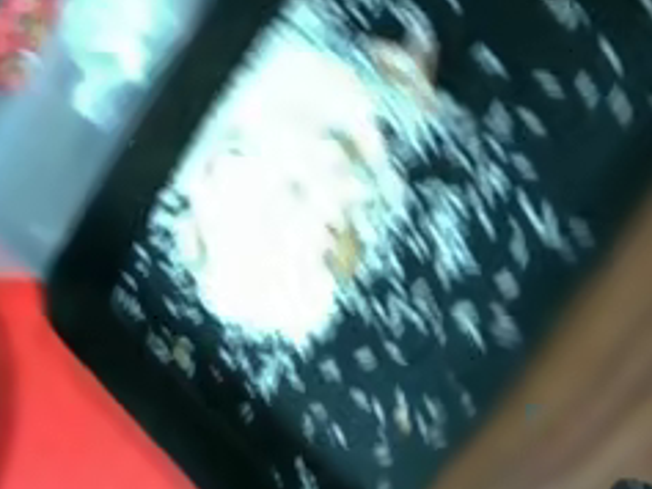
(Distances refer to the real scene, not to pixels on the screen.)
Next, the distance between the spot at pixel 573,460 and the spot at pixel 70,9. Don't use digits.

twenty-eight centimetres

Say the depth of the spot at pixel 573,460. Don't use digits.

thirty-three centimetres

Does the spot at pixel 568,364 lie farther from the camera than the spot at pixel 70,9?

no

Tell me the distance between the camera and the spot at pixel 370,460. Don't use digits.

thirty-six centimetres

